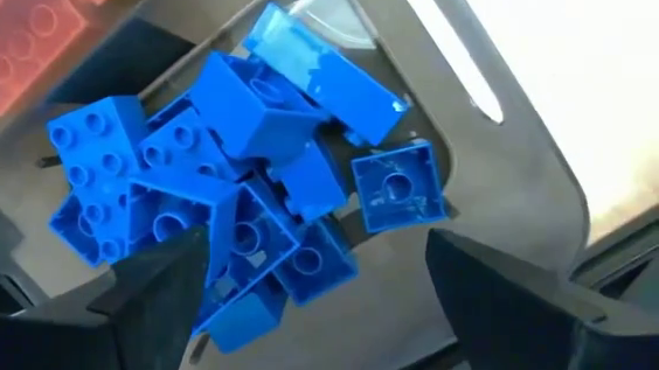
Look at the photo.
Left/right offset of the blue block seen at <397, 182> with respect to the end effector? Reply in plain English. Centering the tool tip on the blue block seen at <397, 182> calls for a sideways translation of 3.4 centimetres to the right.
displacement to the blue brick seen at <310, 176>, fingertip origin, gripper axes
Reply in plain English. For the jaws to reach the blue brick seen at <310, 176>, they need to travel 0.2 centimetres to the left, 0.3 centimetres up and 4.4 centimetres forward.
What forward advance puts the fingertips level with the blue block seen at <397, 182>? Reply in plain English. In the pointing direction, the distance still to close between the jaws and the blue block seen at <397, 182> is 4.7 centimetres.
